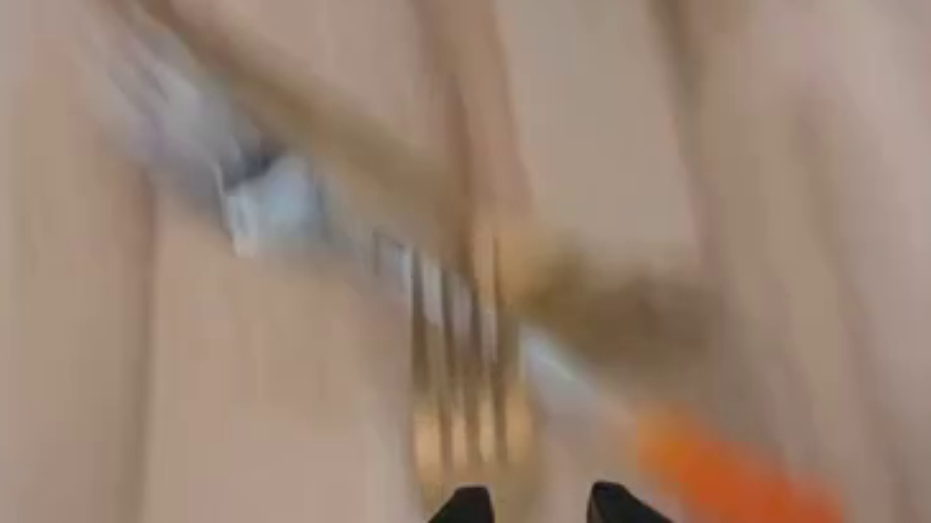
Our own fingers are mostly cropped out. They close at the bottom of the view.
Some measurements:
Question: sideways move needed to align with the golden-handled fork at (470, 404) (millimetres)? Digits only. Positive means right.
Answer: -10

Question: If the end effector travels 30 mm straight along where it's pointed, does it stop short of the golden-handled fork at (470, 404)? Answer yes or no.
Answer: yes

